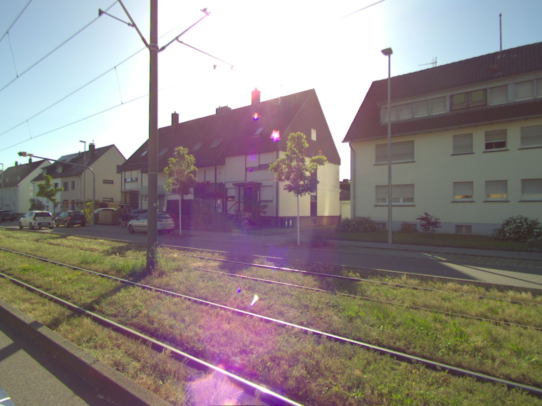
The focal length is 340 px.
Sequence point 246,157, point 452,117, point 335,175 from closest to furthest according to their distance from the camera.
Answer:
point 452,117 < point 246,157 < point 335,175

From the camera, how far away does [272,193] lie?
2749 centimetres

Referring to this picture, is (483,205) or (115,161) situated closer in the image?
(483,205)

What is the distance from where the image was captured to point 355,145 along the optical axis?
2350cm

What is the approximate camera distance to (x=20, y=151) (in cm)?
2501

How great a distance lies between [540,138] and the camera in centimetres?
1798

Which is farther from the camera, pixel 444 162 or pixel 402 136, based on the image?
pixel 402 136

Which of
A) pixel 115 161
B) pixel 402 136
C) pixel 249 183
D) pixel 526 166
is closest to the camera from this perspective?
pixel 526 166

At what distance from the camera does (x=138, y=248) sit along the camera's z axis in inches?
476

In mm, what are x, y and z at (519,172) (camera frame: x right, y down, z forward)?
(12651, -1513, 18347)

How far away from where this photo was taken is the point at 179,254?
10409 millimetres

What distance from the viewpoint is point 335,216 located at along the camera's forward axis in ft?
116

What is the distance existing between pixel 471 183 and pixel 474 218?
1856 mm

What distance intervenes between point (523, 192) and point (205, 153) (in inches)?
941

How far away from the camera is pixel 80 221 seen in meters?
29.0

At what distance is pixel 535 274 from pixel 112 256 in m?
11.1

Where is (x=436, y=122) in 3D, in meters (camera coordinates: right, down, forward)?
(9.46, -4.50, 20.31)

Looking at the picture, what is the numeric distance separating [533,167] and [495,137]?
2.27 m

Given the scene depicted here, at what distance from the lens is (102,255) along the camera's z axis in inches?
398

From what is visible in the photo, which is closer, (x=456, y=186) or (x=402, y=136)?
(x=456, y=186)

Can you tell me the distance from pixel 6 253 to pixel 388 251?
13161mm

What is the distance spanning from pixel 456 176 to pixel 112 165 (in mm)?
47342

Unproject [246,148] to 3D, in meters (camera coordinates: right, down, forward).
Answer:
(-2.12, -4.54, 28.85)
